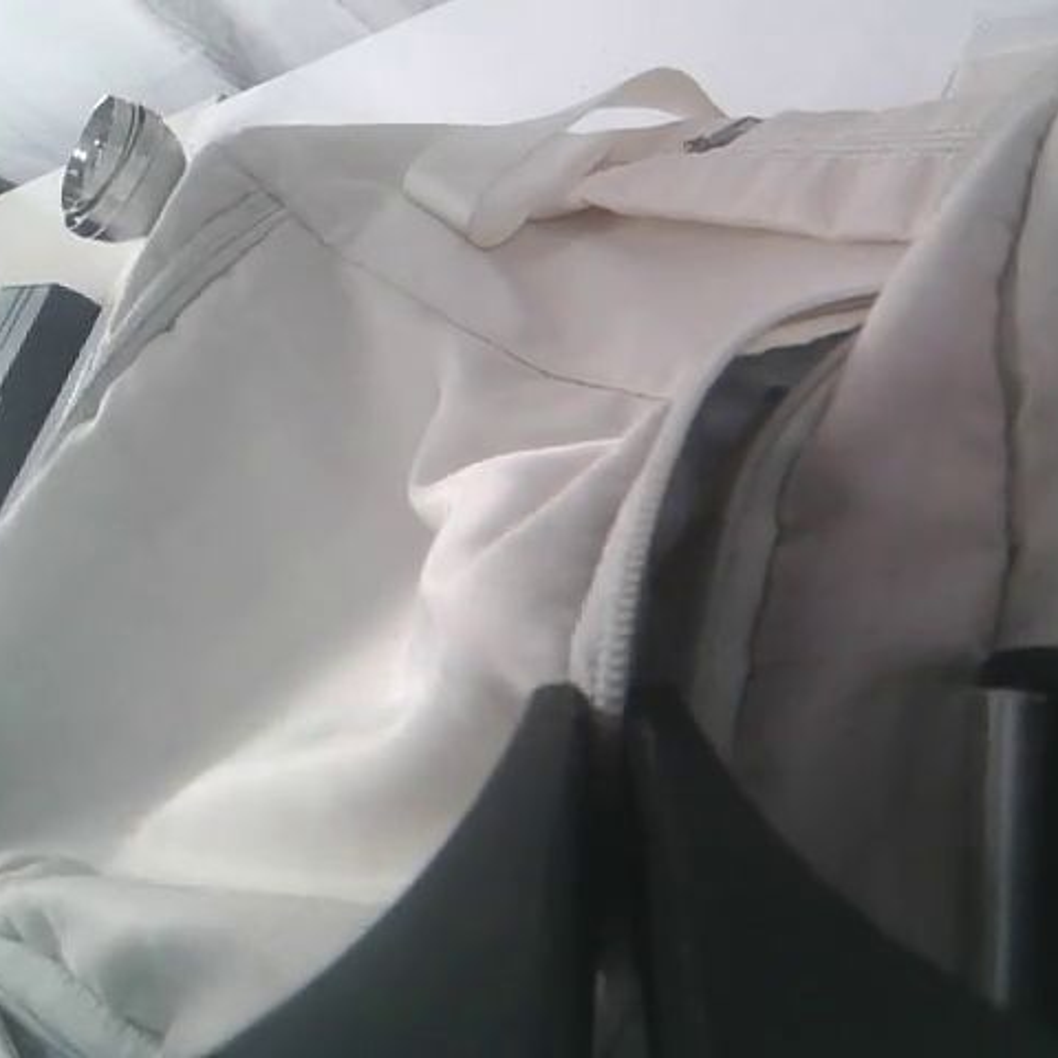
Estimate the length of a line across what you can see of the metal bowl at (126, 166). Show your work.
True span ≈ 13.5 cm
Edge pixels: (91, 236), (153, 112)
Apparent span = √((153 − 91)² + (236 − 112)²) = 139 px
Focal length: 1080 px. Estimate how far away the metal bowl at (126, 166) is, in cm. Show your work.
Distance = focal length × true span ÷ apparent span = 1080 × 13.5 ÷ 139 = 104.9 cm
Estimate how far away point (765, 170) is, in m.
0.326
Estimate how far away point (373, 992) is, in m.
0.066
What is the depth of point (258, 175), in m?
0.389
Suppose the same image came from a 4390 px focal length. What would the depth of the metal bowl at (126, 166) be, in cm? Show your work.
Distance = focal length × true span ÷ apparent span = 4390 × 13.5 ÷ 139 = 426.4 cm
